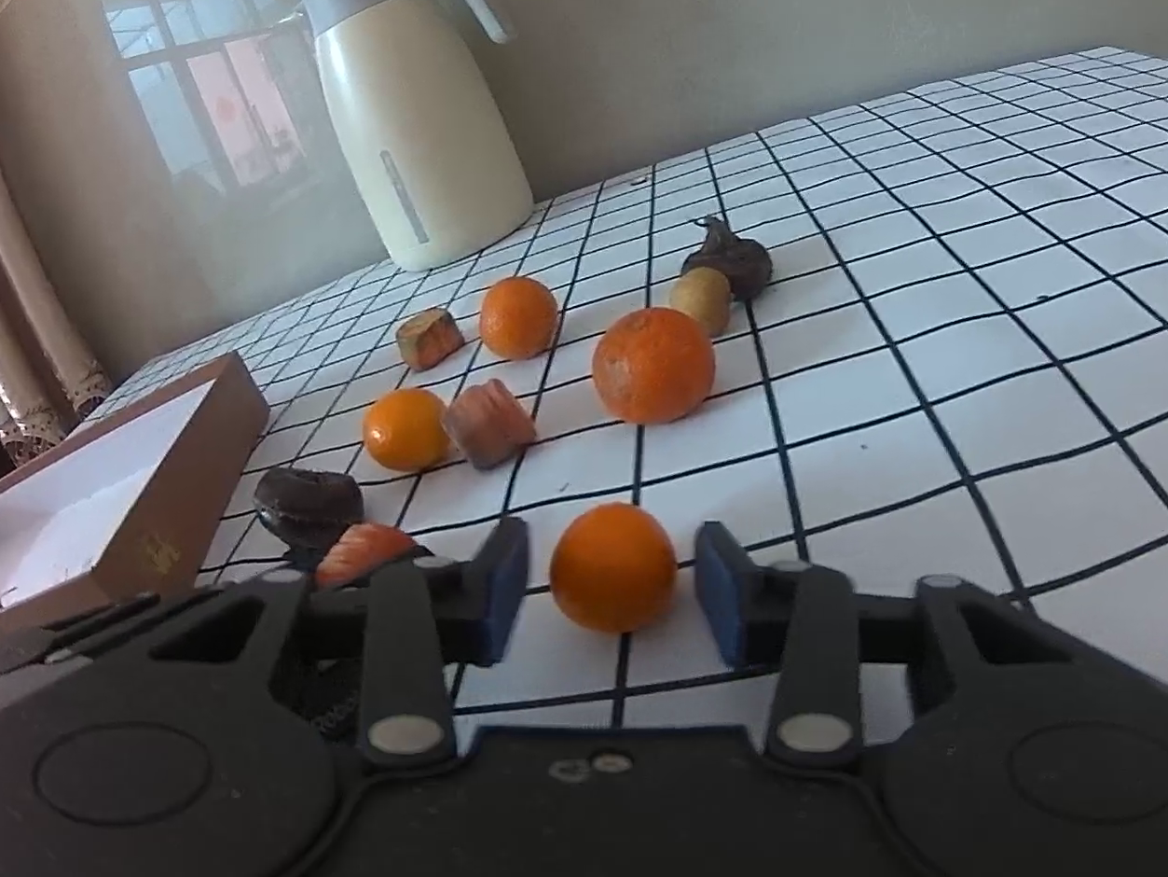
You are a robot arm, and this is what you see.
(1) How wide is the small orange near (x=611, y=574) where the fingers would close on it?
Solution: Approximately 2.9 cm.
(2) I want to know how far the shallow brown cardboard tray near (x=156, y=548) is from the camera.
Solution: Approximately 23.4 cm.
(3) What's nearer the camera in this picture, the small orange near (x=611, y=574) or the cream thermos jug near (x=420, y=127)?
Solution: The small orange.
